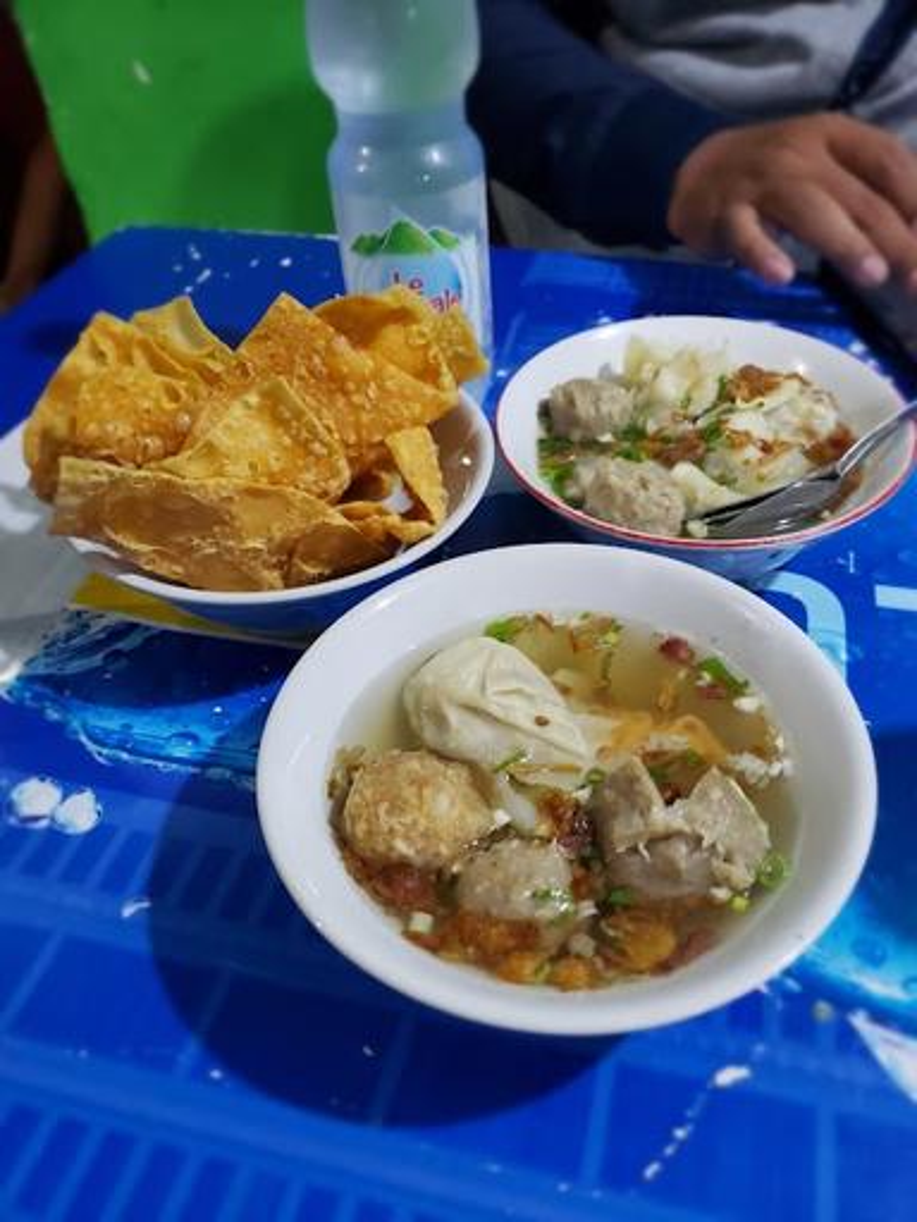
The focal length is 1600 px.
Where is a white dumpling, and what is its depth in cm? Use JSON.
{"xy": [495, 712], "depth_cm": 47.3}
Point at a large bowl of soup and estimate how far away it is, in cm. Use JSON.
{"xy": [569, 788], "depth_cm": 47.2}
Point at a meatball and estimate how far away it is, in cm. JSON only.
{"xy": [677, 834], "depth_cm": 43.3}
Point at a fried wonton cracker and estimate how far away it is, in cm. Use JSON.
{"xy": [201, 526], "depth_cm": 49.1}
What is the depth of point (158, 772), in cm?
49.8
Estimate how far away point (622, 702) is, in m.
0.501
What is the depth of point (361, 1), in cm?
66.7
